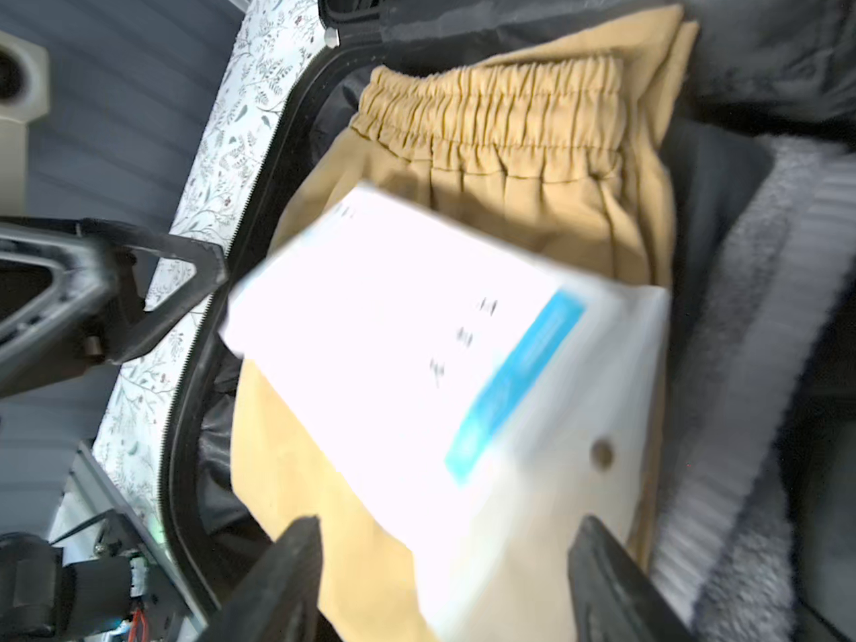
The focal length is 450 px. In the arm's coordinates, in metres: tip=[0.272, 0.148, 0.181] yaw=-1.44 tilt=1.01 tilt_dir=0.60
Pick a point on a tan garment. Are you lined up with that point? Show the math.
Tan garment: pixel (517, 141)
Where the gripper would land if lowered vertically: (532, 526)
Gap right in the image ≈ 0.002 m
Gap up in the image ≈ 0.129 m
Image right, in the arm's axes = (cos(yaw), sin(yaw)) = (cos(-1.44), sin(-1.44)) = (0.130, -0.991)
Image up, in the arm's axes = (-sin(yaw), cos(yaw)) = (0.991, 0.130)
Move = gap right * image right + gap up * image up = 0.002 * (0.130, -0.991) + 0.129 * (0.991, 0.130) = (0.128, 0.015) m
Target = tip + move = (0.272, 0.148) + (0.128, 0.015) = (0.400, 0.163) m
Length of the move = sqrt(0.128^2 + 0.015^2) = 0.129 m
Lined up (within 0.02 m)? 0.129 >= 0.02, so no
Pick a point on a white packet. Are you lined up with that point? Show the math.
White packet: pixel (459, 363)
Where the gripper would land if lowered vertically: (532, 526)
Gap right in the image ≈ -0.016 m
Gap up in the image ≈ 0.045 m
Image right, in the arm's axes = (cos(yaw), sin(yaw)) = (cos(-1.44), sin(-1.44)) = (0.130, -0.991)
Image up, in the arm's axes = (-sin(yaw), cos(yaw)) = (0.991, 0.130)
Move = gap right * image right + gap up * image up = -0.016 * (0.130, -0.991) + 0.045 * (0.991, 0.130) = (0.043, 0.022) m
Target = tip + move = (0.272, 0.148) + (0.043, 0.022) = (0.315, 0.170) m
Length of the move = sqrt(0.043^2 + 0.022^2) = 0.048 m
Lined up (within 0.02 m)? 0.048 >= 0.02, so no
